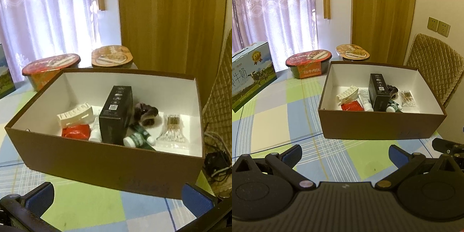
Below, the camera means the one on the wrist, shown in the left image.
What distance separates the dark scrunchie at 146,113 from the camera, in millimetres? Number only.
439
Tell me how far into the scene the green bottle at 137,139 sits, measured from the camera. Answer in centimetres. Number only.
38.9
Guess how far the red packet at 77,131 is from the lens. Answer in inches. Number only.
16.7
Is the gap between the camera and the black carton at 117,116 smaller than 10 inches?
nope
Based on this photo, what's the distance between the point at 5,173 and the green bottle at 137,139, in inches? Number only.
12.0
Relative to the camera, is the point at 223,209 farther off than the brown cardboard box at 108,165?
nope
